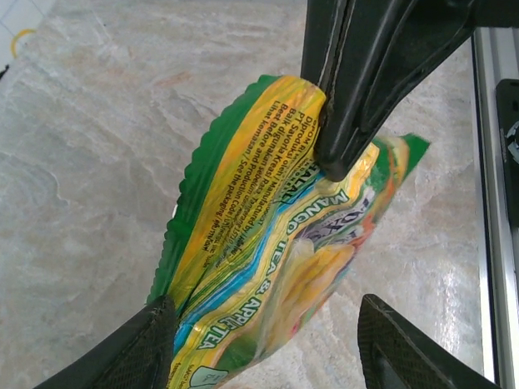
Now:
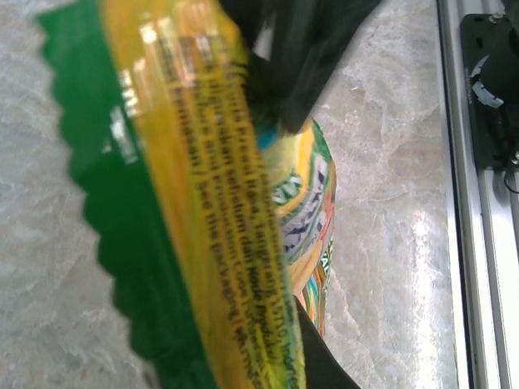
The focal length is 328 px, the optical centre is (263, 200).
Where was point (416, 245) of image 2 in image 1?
[447, 296]
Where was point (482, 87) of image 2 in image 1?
[518, 147]
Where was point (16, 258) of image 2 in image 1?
[62, 269]
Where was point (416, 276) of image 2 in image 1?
[445, 328]
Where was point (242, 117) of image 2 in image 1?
moved
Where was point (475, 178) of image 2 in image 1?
[509, 235]
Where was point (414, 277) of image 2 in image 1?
[443, 329]
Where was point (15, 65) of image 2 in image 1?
[85, 97]
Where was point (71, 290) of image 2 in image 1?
[108, 305]
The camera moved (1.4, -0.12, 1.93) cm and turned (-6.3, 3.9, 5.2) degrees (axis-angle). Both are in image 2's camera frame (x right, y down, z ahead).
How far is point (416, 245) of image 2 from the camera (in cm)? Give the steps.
Same point in image 1: (447, 296)
Lens distortion: small
With the camera's turn undone = (447, 296) rotated by (6.3, -3.9, -5.2) degrees = (421, 240)
Parallax in x = 421 - 416 = 5 px, too small to triangulate
Depth by eye: about 31.5 cm
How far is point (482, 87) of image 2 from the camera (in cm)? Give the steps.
Same point in image 1: (518, 147)
Lens distortion: small
With the camera's turn undone = (518, 147) rotated by (6.3, -3.9, -5.2) degrees = (483, 91)
Parallax in y = 91 - 87 = 4 px, too small to triangulate
Depth by eye: about 34.8 cm
